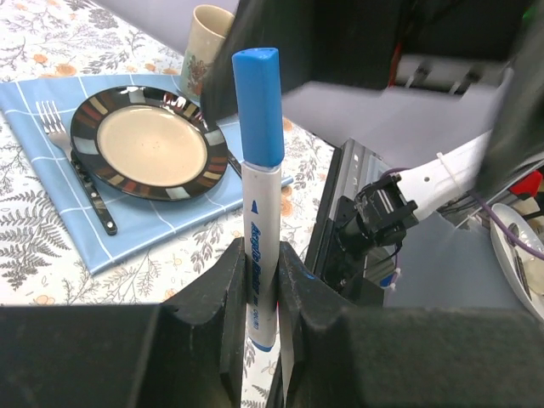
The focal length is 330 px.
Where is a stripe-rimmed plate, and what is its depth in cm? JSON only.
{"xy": [146, 140], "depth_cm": 50.2}
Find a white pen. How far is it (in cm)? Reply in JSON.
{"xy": [256, 65], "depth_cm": 8.2}
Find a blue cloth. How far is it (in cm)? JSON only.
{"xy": [146, 223], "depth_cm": 43.5}
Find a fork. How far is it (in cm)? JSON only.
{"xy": [55, 131], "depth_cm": 44.9}
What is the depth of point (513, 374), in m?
0.03
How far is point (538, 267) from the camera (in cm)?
72.7
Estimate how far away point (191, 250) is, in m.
0.45
